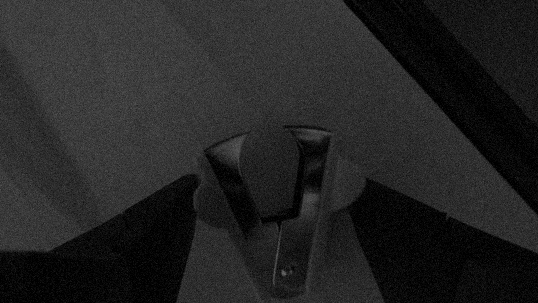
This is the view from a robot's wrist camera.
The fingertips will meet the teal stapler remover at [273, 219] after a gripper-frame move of 0cm left, 0cm down and 1cm back.
